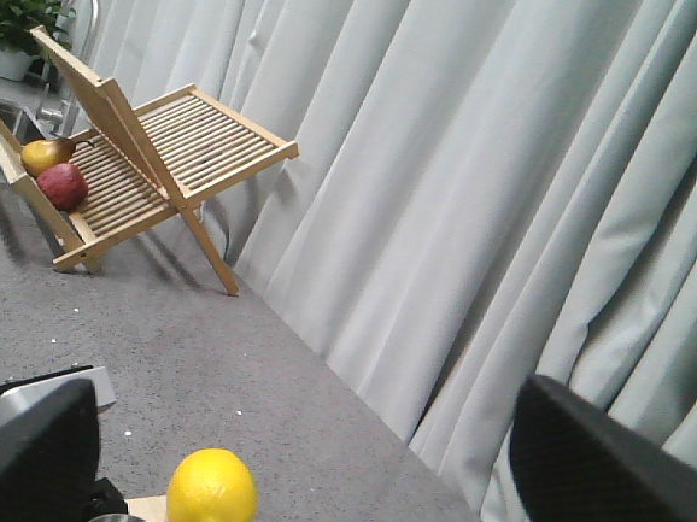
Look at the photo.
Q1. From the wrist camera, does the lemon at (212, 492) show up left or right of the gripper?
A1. Left.

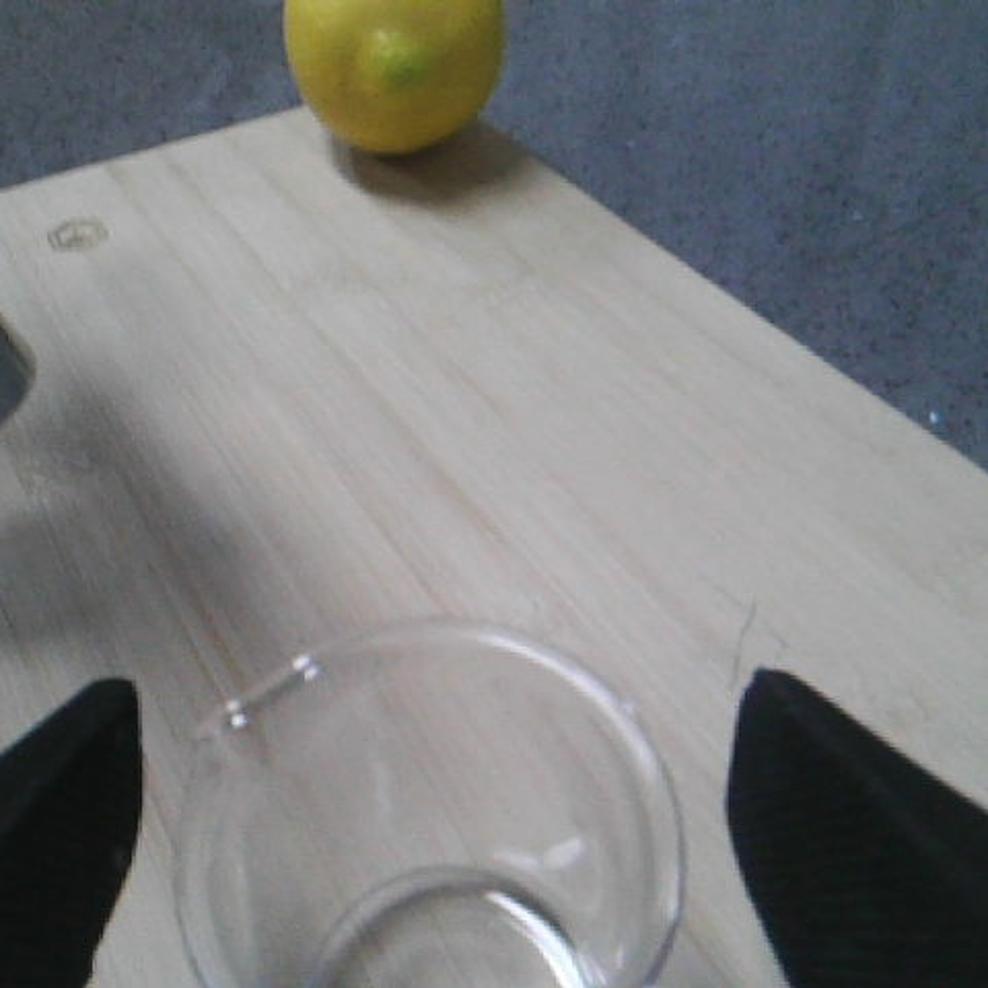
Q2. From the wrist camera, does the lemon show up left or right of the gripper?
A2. Left.

